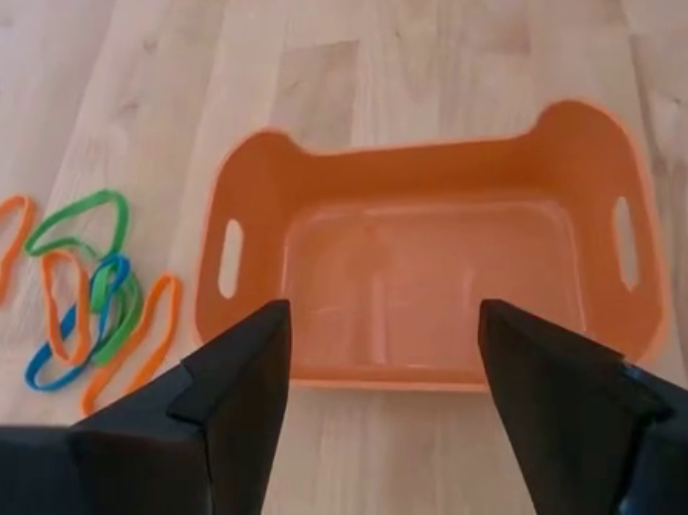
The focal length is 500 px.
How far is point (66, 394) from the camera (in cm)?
24.7
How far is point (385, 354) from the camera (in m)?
0.215
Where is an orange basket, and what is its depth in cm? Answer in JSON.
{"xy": [396, 233], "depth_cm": 23.2}
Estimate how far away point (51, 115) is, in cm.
33.2
